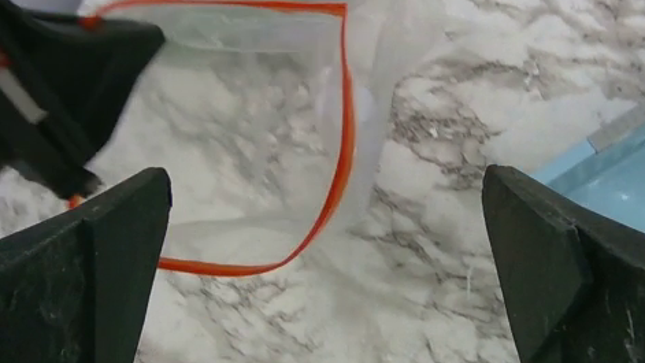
The forward distance from the fingertips along the gripper's pointing direction to the bag near (270, 84) is 0.271 m.
The side-to-side move that centers the gripper on the bag near (270, 84) is 0.066 m to the left.
